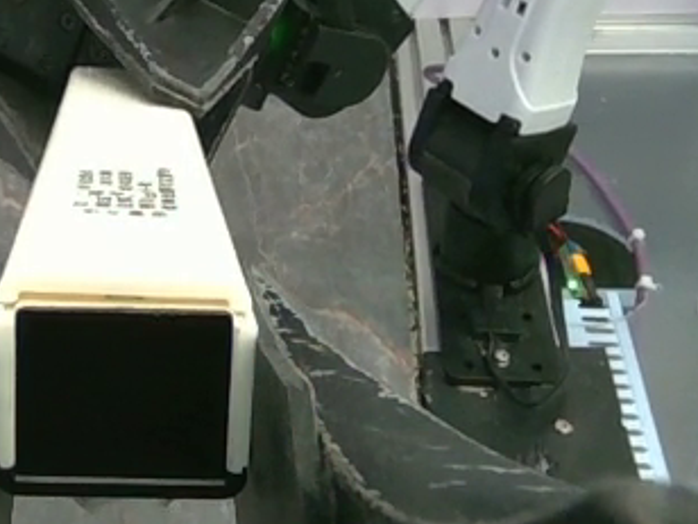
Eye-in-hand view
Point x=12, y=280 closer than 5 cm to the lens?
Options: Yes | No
No

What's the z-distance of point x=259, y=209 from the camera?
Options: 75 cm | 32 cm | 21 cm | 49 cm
75 cm

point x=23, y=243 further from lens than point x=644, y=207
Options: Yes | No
No

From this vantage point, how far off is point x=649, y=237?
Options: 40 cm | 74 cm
74 cm

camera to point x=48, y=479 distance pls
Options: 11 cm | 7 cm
11 cm

